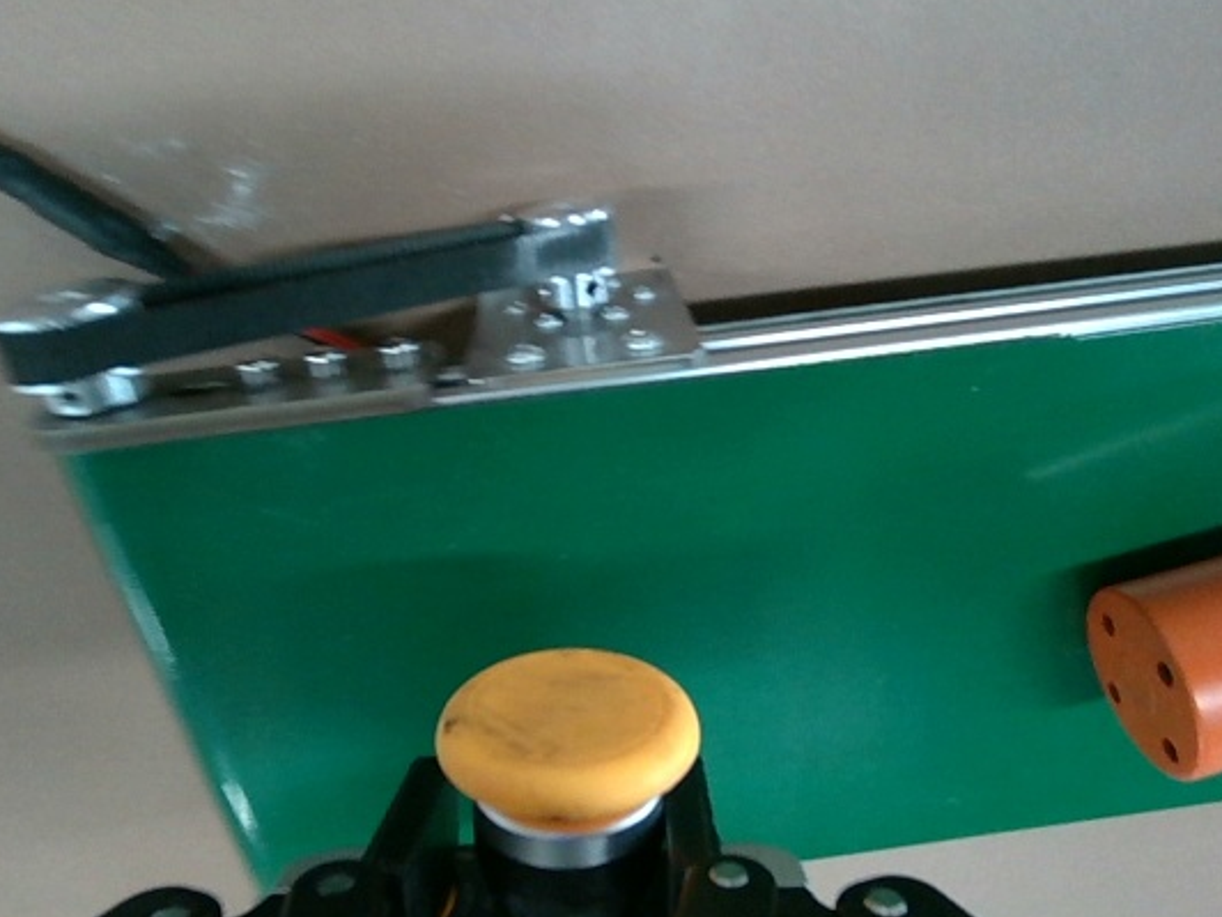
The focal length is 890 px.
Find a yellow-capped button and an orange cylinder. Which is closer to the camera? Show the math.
Yellow-capped button: pixel (568, 736), depth ≈ 13.0 cm
Orange cylinder: pixel (1216, 653), depth ≈ 18.2 cm
Compare the depths: 13.0 < 18.2
Closer to the camera: yellow-capped button
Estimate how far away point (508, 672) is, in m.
0.149
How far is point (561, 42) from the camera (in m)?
0.208
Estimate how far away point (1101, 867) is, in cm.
37.1
